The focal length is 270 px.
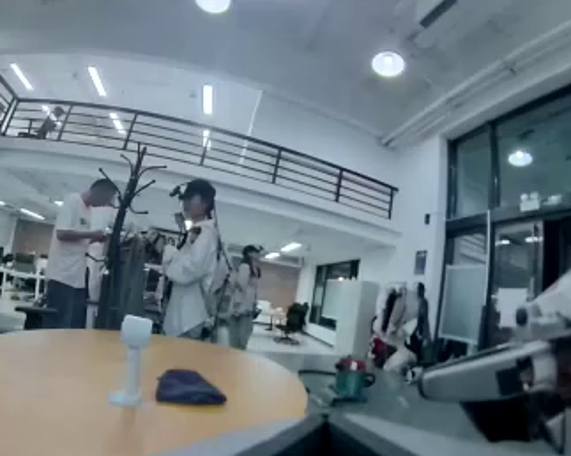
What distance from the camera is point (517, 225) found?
2.881 meters

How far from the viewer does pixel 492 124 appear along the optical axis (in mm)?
3586

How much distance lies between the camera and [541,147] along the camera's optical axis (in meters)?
2.771

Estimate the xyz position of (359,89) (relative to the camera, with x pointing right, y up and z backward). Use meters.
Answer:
(1.312, 2.620, -4.713)

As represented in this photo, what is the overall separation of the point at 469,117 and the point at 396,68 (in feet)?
4.520

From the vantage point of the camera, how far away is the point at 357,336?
486.6 cm

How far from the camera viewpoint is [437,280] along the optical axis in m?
3.923

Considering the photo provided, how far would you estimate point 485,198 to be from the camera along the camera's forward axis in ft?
11.794

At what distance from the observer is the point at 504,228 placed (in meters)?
3.068

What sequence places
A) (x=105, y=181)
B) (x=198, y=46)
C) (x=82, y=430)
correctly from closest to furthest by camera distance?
(x=82, y=430), (x=105, y=181), (x=198, y=46)

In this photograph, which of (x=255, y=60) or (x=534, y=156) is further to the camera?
(x=255, y=60)

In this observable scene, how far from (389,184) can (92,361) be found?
5.423m

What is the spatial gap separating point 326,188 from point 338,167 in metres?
0.459

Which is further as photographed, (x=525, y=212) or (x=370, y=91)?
(x=370, y=91)

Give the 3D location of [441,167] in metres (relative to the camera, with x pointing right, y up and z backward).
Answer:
(2.712, 1.179, -4.319)

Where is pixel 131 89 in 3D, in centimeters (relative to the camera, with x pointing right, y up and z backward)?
(-330.8, 310.1, -530.0)

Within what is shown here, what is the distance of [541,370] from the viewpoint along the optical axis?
0.379 feet

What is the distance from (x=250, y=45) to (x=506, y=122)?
4261mm

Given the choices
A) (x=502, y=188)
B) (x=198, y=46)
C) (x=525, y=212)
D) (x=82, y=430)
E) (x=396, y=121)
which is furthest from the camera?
(x=396, y=121)

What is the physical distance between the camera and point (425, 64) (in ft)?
12.532

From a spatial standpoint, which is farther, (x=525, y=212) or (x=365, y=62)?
(x=365, y=62)

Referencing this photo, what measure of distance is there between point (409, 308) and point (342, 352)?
6.928 ft

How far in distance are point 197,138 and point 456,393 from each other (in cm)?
473.2
